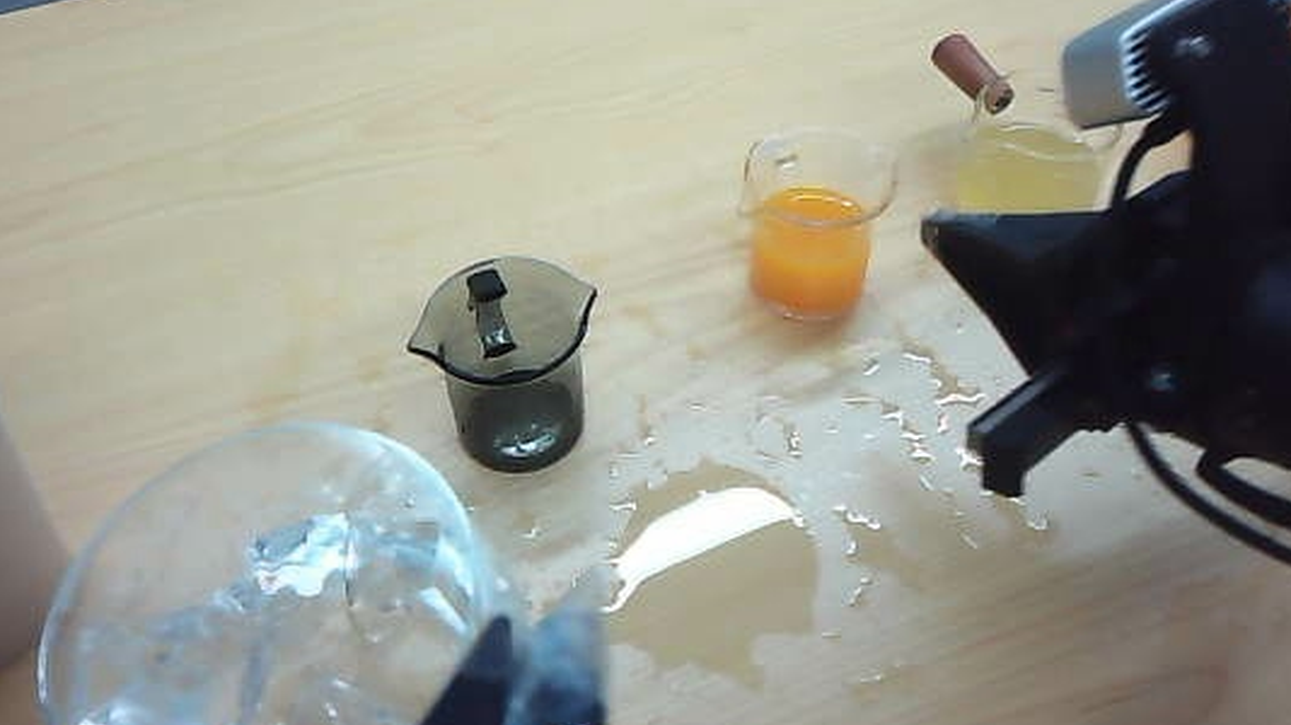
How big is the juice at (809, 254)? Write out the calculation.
Real size ~ 5.9 cm
Endpoints: (805, 318), (815, 187)
Size in the image = sqrt((815 - 805)**2 + (318 - 187)**2) = 131 px
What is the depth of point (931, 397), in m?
0.43
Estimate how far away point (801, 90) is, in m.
0.57
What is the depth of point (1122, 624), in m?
0.37
